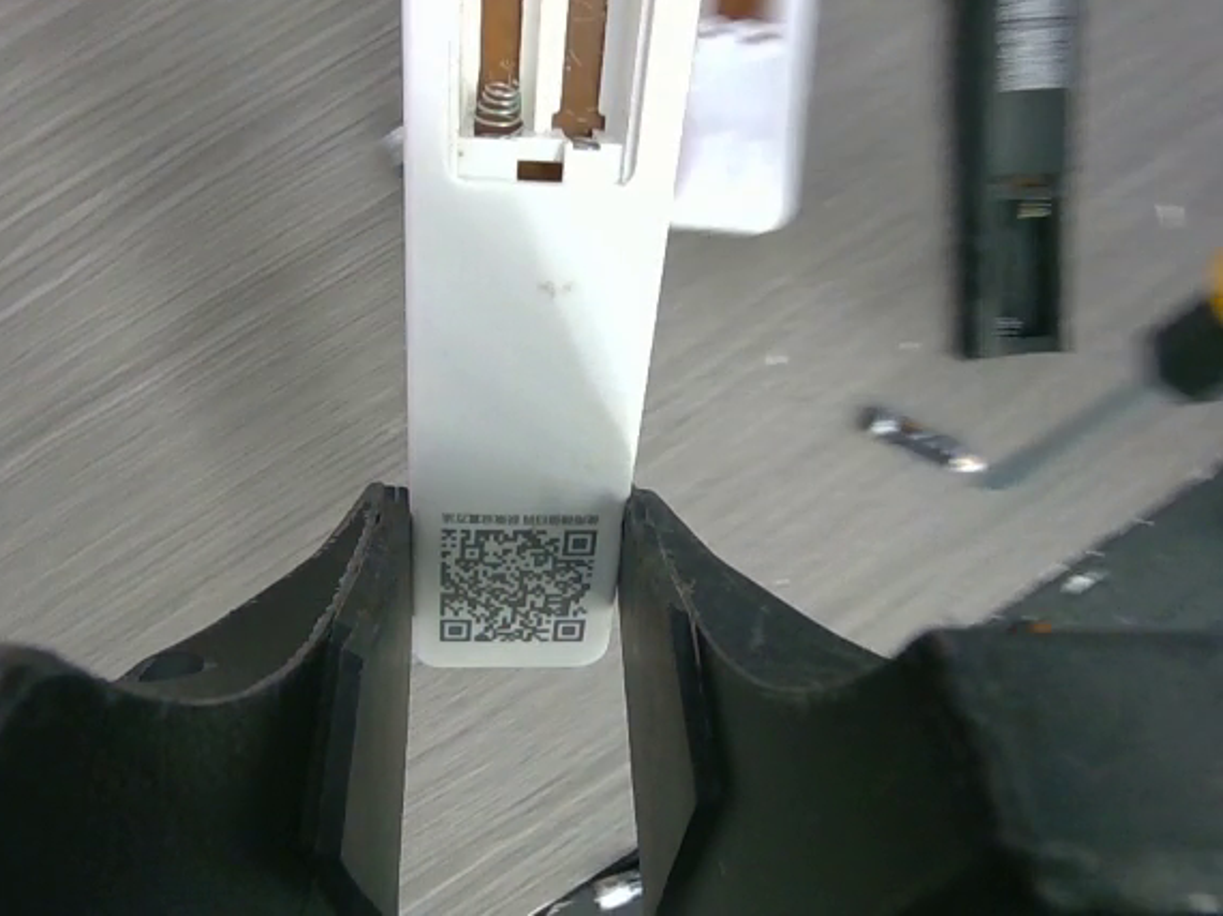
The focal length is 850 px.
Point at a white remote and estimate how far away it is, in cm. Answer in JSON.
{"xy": [537, 316], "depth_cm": 11.5}
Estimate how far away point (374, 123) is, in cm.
25.2
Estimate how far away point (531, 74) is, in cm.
10.3
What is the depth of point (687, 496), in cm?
28.4
